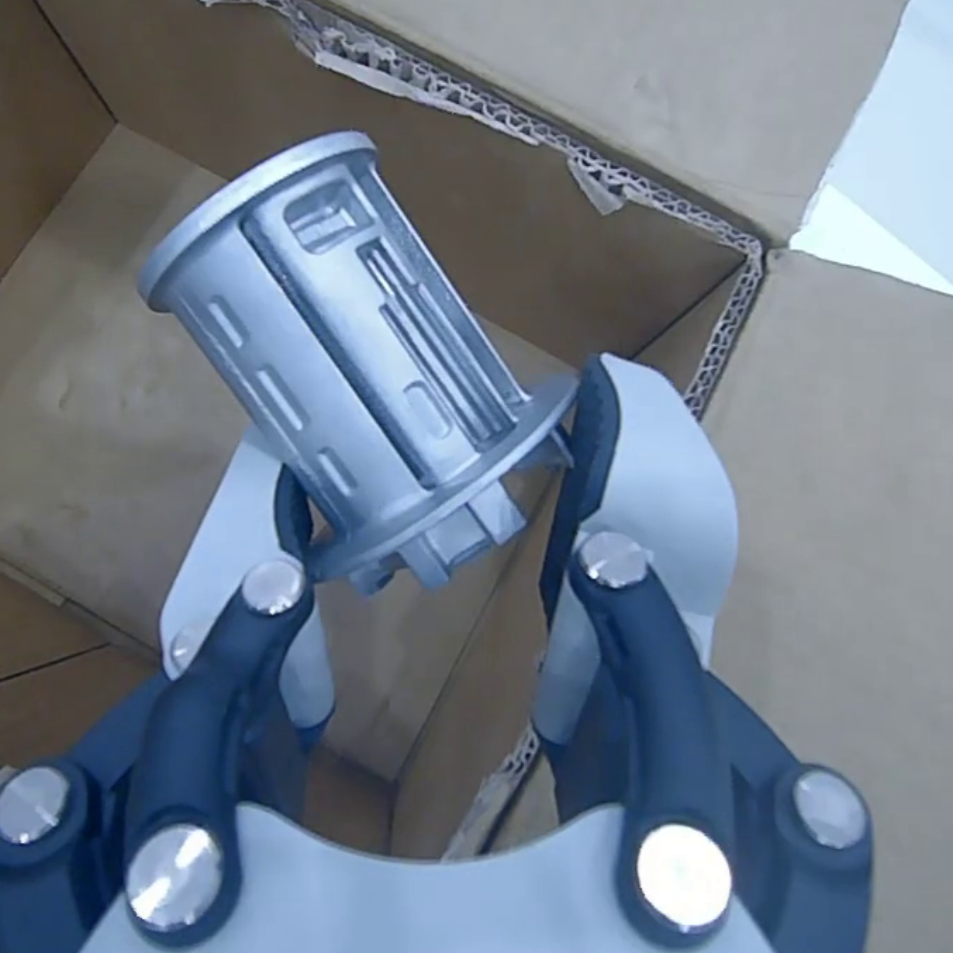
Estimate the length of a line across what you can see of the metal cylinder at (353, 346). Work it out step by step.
Physical span ≈ 6.3 cm
Edge pixels: (240, 177), (488, 546)
Span in pixels = √((488 − 240)² + (546 − 177)²) = 445 px
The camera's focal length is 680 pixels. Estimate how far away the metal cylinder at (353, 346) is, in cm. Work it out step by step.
Depth = focal length × physical span / span in pixels = 680 × 6.3 / 445 = 9.6 cm
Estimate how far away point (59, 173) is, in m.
0.33
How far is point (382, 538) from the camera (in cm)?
9.6
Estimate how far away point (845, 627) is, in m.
0.15
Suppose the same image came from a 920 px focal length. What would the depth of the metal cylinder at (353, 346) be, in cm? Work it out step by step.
Depth = focal length × physical span / span in pixels = 920 × 6.3 / 445 = 13.0 cm
